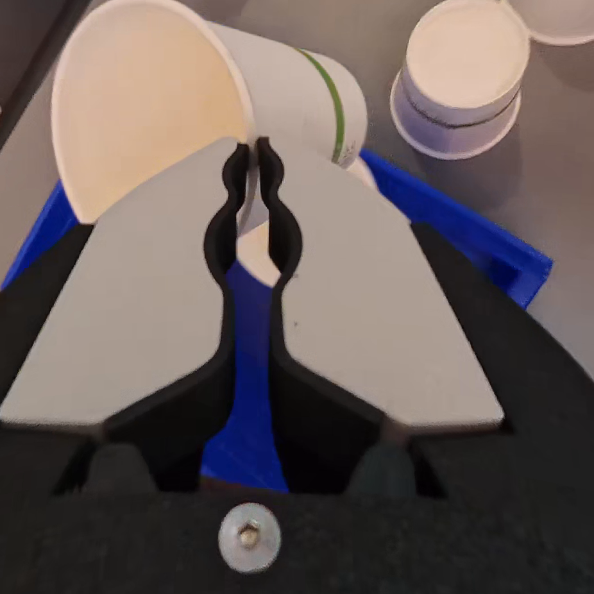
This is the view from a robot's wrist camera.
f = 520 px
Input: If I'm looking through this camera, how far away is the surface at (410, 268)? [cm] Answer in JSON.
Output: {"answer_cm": 8.8}
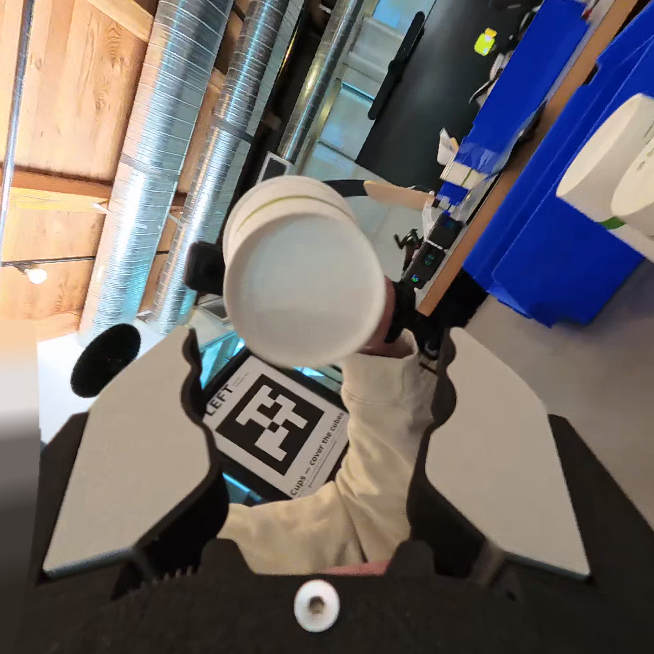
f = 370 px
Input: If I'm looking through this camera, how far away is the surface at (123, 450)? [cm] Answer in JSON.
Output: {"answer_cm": 7.4}
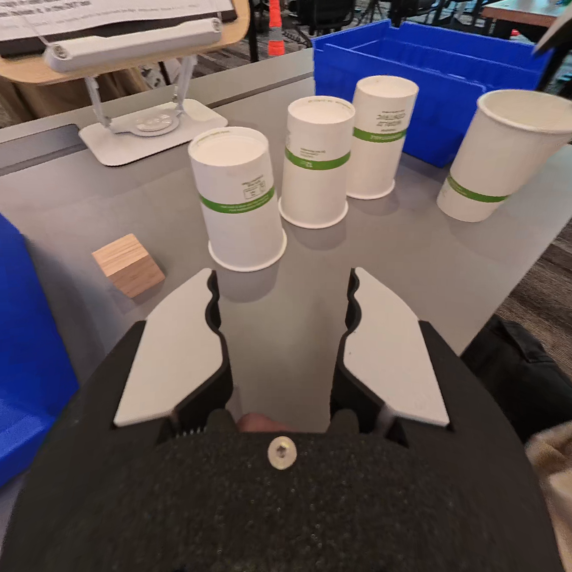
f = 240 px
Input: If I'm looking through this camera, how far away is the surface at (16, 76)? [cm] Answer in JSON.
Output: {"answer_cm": 24.9}
